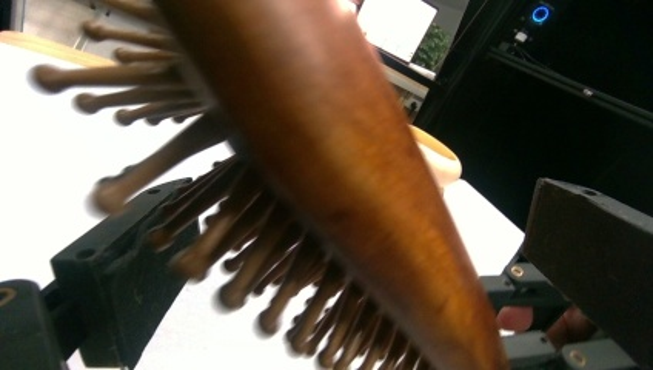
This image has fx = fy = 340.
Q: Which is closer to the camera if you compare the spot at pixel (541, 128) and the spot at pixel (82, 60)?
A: the spot at pixel (82, 60)
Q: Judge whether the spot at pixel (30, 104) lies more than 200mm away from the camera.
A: yes
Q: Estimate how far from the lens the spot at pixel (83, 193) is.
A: roughly 218mm
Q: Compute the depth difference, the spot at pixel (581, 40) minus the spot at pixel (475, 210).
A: roughly 545mm
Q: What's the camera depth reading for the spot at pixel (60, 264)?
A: roughly 56mm
